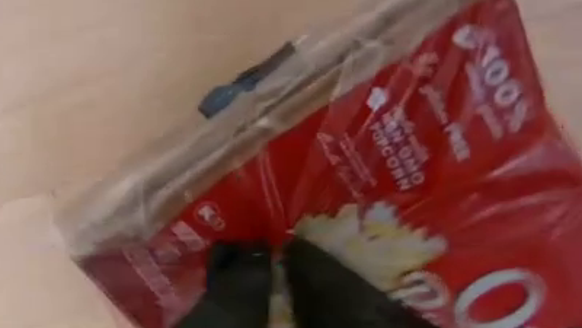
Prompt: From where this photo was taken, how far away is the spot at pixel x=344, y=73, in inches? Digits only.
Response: 3.3

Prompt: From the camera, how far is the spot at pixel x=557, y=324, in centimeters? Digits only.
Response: 10.4

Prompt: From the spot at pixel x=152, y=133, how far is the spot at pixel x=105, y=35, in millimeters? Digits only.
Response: 19

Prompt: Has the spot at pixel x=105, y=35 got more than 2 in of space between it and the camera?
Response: Yes.

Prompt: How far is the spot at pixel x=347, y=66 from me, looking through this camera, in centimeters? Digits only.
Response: 8.5

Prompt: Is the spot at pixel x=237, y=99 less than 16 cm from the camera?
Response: Yes.

